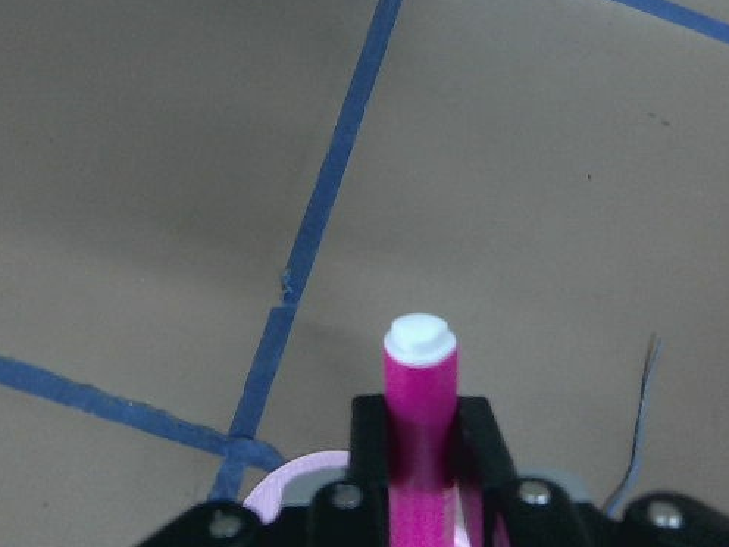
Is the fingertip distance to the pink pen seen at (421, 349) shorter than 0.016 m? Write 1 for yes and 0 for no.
0

